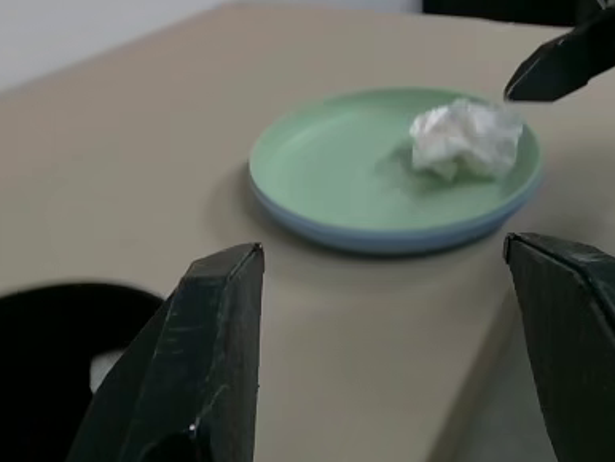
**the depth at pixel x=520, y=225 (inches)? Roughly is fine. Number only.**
15

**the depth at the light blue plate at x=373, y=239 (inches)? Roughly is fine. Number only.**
14

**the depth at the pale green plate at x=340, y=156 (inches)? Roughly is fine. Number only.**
18

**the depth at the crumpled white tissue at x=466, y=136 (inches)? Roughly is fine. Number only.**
15

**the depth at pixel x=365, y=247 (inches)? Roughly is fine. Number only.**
14

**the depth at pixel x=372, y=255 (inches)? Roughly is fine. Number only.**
14

